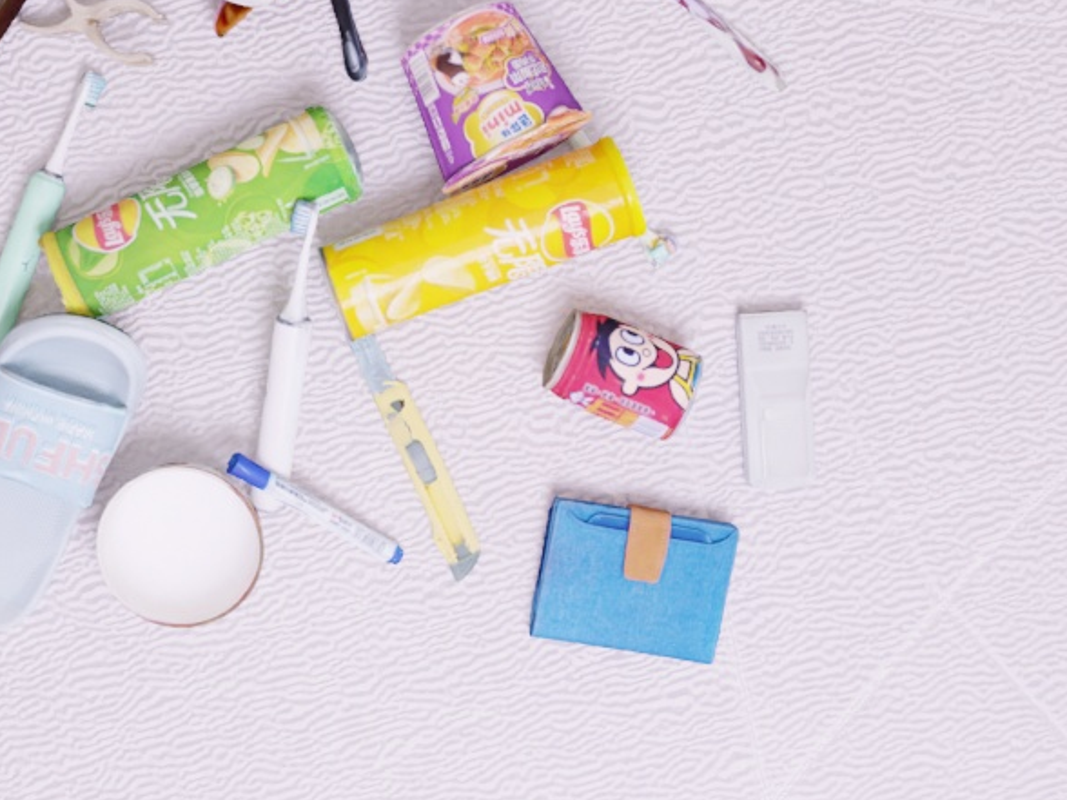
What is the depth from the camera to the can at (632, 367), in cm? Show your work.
Edges: (559, 346), (690, 402)
Real span parallel to the image plane ~ 9.8 cm
Span in pixels = sqrt((690 - 559)**2 + (402 - 346)**2) = 142 px
Focal length ~ 1670 px
Depth = focal length * real span / span in pixels = 1670 * 9.8 / 142 = 115.3 cm
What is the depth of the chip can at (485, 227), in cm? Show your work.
Edges: (333, 294), (635, 183)
Real span parallel to the image plane ~ 21.6 cm
Span in pixels = sqrt((635 - 333)**2 + (294 - 183)**2) = 322 px
Depth = focal length * real span / span in pixels = 1670 * 21.6 / 322 = 112.0 cm
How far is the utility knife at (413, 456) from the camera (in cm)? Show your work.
Edges: (366, 336), (470, 570)
Real span parallel to the image plane ~ 18.0 cm
Span in pixels = sqrt((470 - 366)**2 + (570 - 336)**2) = 256 px
Depth = focal length * real span / span in pixels = 1670 * 18.0 / 256 = 117.4 cm
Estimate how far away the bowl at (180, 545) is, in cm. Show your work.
Edges: (95, 545), (264, 545)
Real span parallel to the image plane ~ 11.5 cm
Span in pixels = 264 - 95 = 169 px
Depth = focal length * real span / span in pixels = 1670 * 11.5 / 169 = 113.6 cm
